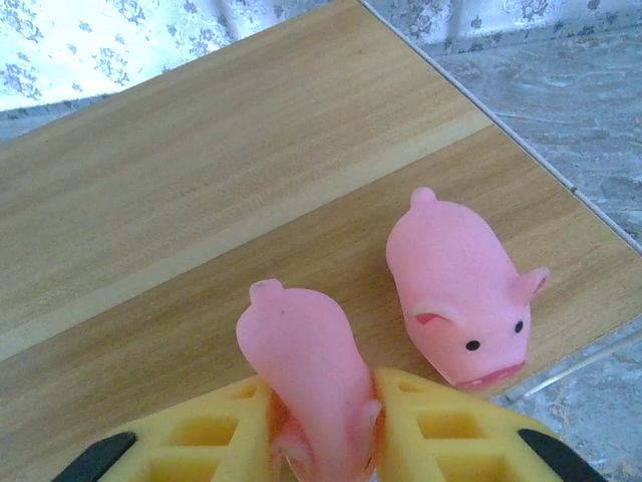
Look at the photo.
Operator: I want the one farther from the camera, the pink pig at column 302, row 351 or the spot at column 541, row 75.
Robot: the spot at column 541, row 75
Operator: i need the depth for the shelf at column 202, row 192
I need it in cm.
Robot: approximately 15.1 centimetres
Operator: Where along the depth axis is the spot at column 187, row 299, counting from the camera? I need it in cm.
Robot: approximately 12.8 centimetres
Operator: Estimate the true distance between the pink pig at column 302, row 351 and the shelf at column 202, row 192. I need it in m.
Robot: approximately 0.096 metres
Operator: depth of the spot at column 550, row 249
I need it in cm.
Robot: approximately 11.6 centimetres
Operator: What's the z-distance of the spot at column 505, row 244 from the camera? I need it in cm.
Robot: approximately 12.0 centimetres
